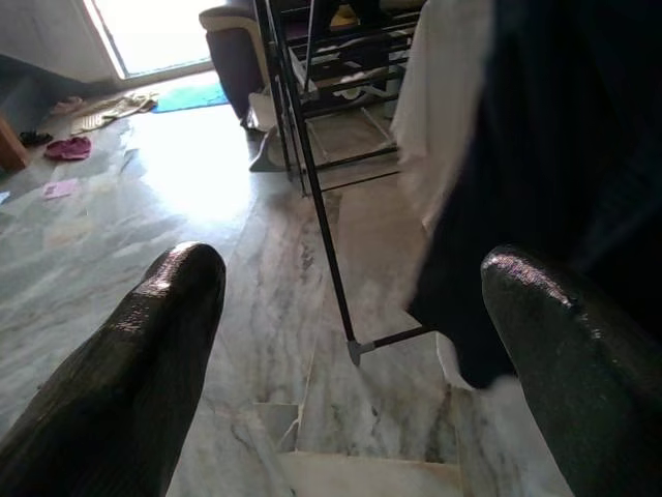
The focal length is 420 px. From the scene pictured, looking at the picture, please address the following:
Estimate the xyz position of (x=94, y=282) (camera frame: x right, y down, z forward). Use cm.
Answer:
(-71.6, 10.3, 124.5)

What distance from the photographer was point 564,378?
7.2 cm

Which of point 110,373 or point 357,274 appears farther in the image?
point 357,274

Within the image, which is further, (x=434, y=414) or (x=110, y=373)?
(x=434, y=414)

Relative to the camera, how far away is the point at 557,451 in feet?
0.246

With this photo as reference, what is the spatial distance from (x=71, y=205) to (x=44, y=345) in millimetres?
691

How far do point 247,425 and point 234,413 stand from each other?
0.043 meters

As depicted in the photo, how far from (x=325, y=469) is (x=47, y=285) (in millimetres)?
1025

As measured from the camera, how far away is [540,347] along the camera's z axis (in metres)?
0.080

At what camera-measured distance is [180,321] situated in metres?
0.071

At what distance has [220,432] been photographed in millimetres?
860

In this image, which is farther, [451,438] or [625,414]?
[451,438]

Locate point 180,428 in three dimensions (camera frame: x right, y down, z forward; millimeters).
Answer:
(-28, 33, 75)

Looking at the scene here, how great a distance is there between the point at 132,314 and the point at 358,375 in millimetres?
898

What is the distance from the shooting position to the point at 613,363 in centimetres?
6.1

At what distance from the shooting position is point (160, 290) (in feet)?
0.240

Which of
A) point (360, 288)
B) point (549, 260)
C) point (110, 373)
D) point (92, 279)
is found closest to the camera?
point (110, 373)

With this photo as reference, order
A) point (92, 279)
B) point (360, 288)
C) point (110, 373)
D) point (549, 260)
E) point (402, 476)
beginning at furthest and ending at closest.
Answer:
point (92, 279) > point (360, 288) > point (402, 476) > point (549, 260) > point (110, 373)

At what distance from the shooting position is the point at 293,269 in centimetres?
119.0

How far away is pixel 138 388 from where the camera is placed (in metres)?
0.059

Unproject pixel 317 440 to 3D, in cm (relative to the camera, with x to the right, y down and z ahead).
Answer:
(-3.4, 38.1, 82.6)

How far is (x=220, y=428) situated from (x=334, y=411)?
0.784ft

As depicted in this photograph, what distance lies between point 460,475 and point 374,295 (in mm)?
455
